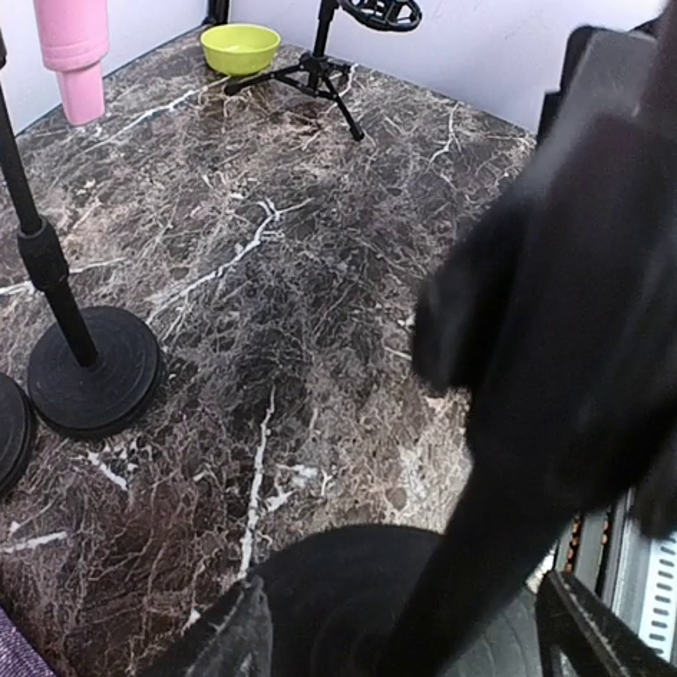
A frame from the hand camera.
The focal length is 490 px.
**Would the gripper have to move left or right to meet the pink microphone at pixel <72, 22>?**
Left.

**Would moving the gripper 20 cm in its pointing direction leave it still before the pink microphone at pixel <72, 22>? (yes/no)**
No.

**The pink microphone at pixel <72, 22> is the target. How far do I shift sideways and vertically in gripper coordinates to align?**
13.4 cm left / 14.8 cm up.

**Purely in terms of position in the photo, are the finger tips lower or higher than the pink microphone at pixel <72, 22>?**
Lower.

